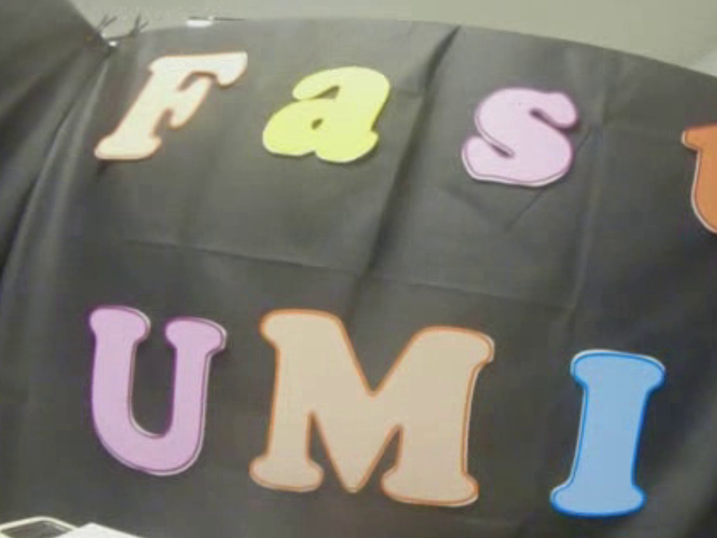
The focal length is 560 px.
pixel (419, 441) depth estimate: 32.6 inches
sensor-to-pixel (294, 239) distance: 37.2 inches
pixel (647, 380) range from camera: 31.2 inches
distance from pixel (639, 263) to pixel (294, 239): 23.3 inches
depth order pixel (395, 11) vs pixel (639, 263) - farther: pixel (395, 11)
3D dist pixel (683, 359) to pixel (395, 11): 74.0 inches
